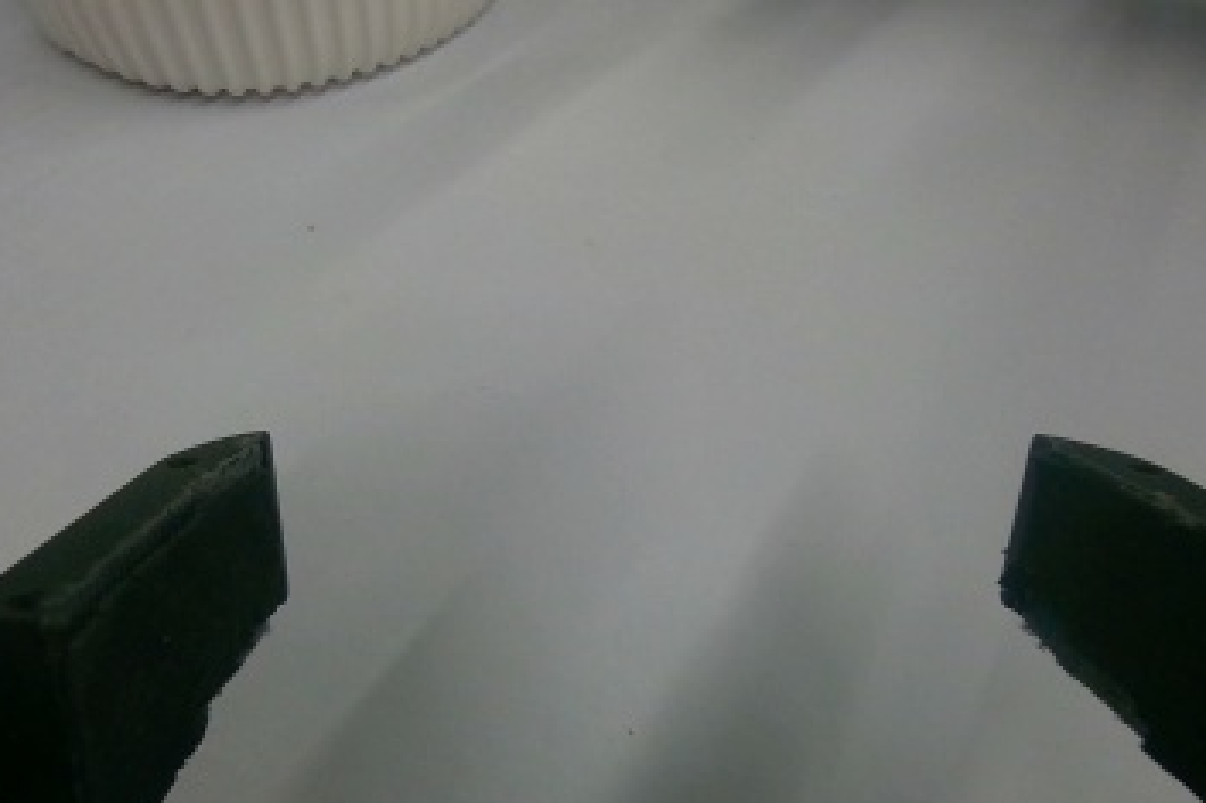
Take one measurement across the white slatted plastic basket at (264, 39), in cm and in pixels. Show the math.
Actual size ~ 9.8 cm
Edge pixels: (63, 47), (432, 47)
Apparent size = 432 - 63 = 369 px
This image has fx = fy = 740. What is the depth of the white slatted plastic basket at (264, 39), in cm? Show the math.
Depth = focal length * actual size / apparent size = 740 * 9.8 / 369 = 19.7 cm
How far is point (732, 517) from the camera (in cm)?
14.3
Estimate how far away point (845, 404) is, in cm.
16.3
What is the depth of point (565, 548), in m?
0.136
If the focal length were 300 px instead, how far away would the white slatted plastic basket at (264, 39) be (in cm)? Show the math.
Depth = focal length * actual size / apparent size = 300 * 9.8 / 369 = 8.0 cm
